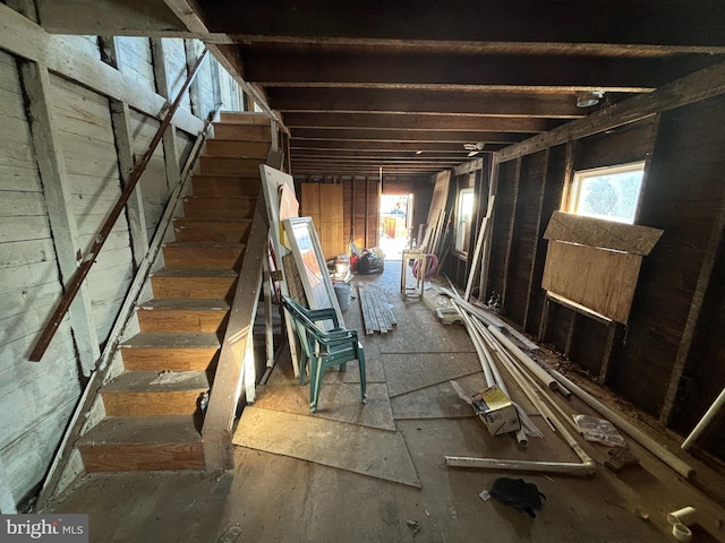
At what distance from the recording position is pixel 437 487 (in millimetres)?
1596

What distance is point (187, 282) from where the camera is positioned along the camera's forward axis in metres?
2.29

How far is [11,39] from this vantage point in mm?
1275

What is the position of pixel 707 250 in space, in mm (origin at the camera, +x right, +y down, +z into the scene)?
(2149, -131, 1734)

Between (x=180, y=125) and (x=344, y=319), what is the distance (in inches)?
114

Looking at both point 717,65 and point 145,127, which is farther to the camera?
point 145,127

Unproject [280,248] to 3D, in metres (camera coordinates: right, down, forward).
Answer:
(-0.74, -0.21, 2.50)

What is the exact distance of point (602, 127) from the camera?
2479 mm

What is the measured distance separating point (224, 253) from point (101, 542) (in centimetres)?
186

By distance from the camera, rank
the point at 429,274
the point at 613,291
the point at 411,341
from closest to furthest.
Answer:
the point at 613,291 < the point at 411,341 < the point at 429,274

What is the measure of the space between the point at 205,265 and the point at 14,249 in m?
1.20

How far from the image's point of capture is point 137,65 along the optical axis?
2207 mm

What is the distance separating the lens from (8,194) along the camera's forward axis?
4.28 ft

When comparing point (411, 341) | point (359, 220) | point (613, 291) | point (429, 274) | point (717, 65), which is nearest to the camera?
point (717, 65)

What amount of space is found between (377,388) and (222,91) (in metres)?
4.45

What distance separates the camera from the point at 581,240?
8.50ft

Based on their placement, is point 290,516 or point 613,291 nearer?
point 290,516

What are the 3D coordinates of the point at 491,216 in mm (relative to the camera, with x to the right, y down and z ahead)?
(2008, -858, 4348)

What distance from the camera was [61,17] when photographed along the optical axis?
1.40 meters

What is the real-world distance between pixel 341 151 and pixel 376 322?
115 inches

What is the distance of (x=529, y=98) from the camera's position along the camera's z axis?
8.21ft

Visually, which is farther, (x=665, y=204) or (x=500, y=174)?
(x=500, y=174)

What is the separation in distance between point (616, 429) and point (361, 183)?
7.21 m
